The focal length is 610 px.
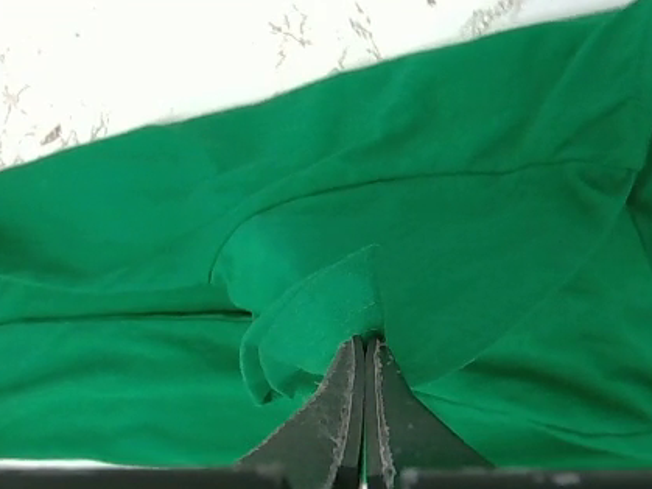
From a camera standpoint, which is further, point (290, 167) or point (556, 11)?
point (290, 167)

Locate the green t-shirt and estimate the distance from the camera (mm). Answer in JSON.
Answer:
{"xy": [503, 176], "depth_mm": 275}

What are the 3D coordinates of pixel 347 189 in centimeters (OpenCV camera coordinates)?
(1.2, -2.8, 31.5)

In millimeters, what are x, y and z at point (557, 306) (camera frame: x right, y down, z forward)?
(104, 27, 263)

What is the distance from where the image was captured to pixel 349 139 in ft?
1.043

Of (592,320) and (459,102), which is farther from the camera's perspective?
(459,102)

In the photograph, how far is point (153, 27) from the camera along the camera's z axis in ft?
1.265

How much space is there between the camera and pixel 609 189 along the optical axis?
9.72 inches

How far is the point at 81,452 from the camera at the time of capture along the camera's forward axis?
1.471 feet

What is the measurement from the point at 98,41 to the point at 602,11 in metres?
0.309

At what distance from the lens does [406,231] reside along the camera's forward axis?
0.293m

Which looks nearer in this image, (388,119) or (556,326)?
(556,326)

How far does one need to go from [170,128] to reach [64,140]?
0.104 metres

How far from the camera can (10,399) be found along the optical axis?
0.480 m

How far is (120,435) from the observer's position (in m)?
0.425

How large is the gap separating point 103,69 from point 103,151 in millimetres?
54

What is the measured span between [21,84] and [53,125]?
0.045 m

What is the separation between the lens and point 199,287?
0.378 metres
